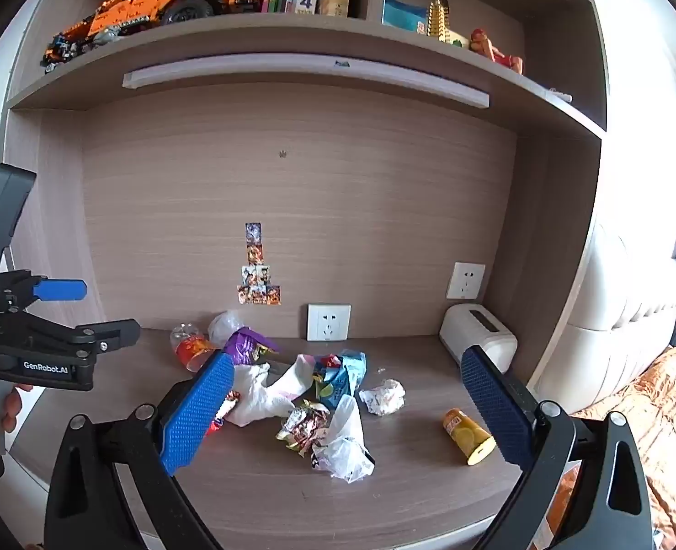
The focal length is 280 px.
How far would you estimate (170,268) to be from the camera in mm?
479

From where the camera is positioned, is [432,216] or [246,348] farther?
[432,216]

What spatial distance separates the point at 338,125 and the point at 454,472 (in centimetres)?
56.2

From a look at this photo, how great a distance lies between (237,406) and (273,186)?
1.155ft

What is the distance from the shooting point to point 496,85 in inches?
9.54

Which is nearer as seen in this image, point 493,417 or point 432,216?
point 493,417

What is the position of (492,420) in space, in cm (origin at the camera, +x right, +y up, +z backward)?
(5.4, -5.1, -7.8)

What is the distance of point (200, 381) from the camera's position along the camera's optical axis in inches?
3.29

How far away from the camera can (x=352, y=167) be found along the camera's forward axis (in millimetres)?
455

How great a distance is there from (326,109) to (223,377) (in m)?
0.443

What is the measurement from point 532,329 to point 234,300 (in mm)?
581

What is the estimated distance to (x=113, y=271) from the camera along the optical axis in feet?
1.503

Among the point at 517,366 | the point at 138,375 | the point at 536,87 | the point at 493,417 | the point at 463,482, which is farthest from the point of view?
the point at 517,366

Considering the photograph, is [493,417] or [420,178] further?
[420,178]

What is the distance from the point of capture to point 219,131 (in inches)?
15.68

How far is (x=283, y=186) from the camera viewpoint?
452 mm

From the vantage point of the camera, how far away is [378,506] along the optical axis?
253 millimetres

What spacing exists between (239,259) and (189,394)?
44.1cm

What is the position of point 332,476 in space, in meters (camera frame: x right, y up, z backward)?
(-0.010, -0.255, -0.291)

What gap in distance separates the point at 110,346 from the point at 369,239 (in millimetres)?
447

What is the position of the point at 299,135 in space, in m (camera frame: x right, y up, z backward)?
(-0.066, 0.231, -0.422)

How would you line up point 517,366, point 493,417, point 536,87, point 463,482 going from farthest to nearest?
point 517,366, point 463,482, point 536,87, point 493,417

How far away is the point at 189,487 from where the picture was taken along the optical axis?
9.35 inches
